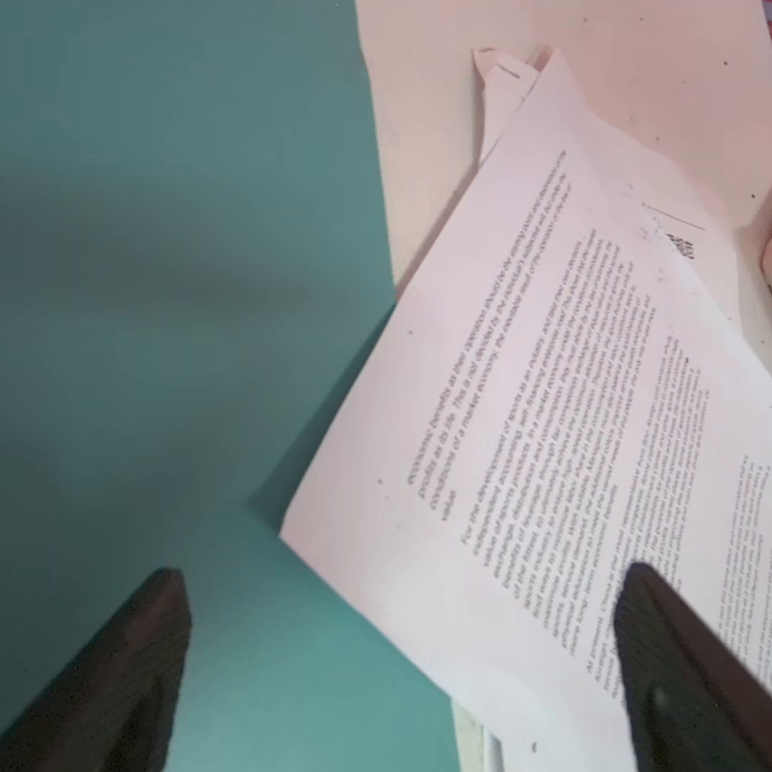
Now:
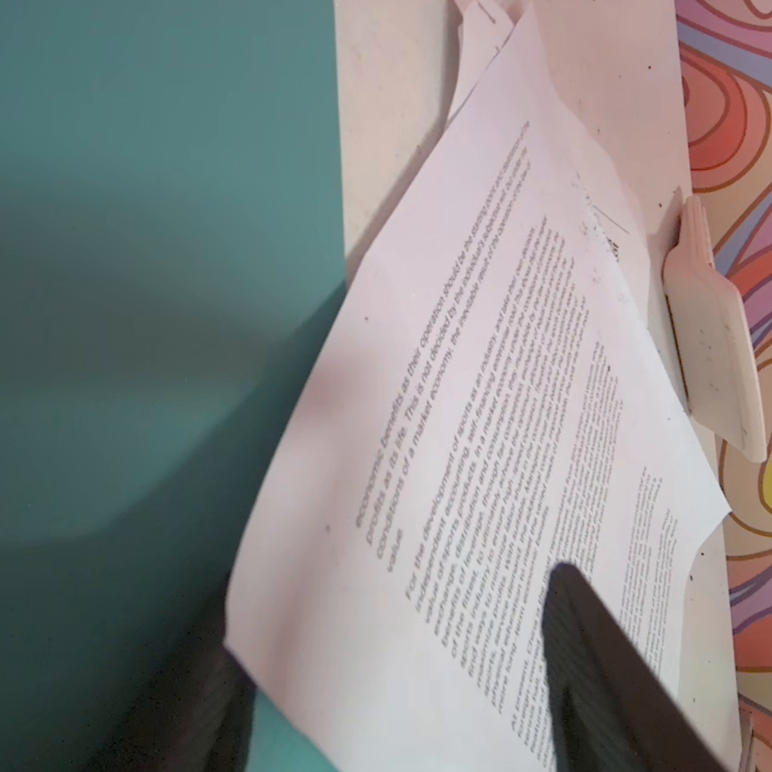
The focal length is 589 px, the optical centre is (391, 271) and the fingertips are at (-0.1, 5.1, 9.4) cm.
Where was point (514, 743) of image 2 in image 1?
[590, 683]
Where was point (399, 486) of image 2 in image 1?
[450, 458]
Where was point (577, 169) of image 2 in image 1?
[630, 180]
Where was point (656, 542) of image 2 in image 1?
[769, 530]
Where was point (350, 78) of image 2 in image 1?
[390, 152]
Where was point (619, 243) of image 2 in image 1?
[693, 240]
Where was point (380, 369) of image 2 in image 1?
[426, 369]
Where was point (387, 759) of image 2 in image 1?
[451, 660]
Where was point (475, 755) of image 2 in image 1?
[544, 681]
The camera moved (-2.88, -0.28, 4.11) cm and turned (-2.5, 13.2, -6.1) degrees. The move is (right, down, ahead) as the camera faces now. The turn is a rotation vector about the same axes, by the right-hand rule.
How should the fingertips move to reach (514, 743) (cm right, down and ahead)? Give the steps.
Same point in image 1: (590, 683)
Lens distortion: small
Without the rotation = (590, 683) rotated by (2.5, -13.2, 6.1) degrees = (404, 641)
Shift in x = 404 − 514 = -110 px
Pixels from centre = 404 − 391 = 13 px
Depth = (focal length × move right − pixels from centre × move ahead) / shift = (589 × (-2.88) − 13 × 4.11) / (-110) = (-1696.32 − 53.43) / (-110) = -1749.75 / (-110) = 15.9 cm
Right of the camera ≈ 3.3 cm
Down from the camera ≈ 11.9 cm
From the fingertips = (right, down, depth) − fingertips = (3.3, 11.9, 15.9) − (-0.1, 5.1, 9.4) = (3.4, 6.8, 6.5) cm
Between the fingers? no
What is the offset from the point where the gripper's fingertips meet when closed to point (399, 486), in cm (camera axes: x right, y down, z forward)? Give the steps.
Same point in image 1: (450, 458)
Lens distortion: small
Without the rotation = (450, 458) rotated by (2.5, -13.2, 6.1) degrees = (295, 429)
Shift in x = 295 − 399 = -104 px
Pixels from centre = 295 − 391 = -96 px
Depth = (focal length × move right − pixels from centre × move ahead) / shift = (589 × (-2.88) − (-96) × 4.11) / (-104) = (-1696.32 − (-394.56)) / (-104) = -1301.76 / (-104) = 12.5 cm
Right of the camera ≈ 0.2 cm
Down from the camera ≈ 4.3 cm
From the fingertips = (right, down, depth) − fingertips = (0.2, 4.3, 12.5) − (-0.1, 5.1, 9.4) = (0.3, -0.8, 3.1) cm
Between the fingers? no
